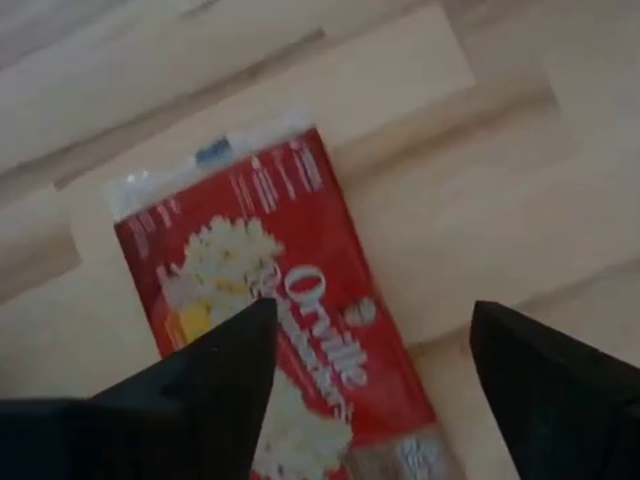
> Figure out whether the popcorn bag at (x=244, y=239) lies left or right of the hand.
Left
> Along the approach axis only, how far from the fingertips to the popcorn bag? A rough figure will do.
8 cm
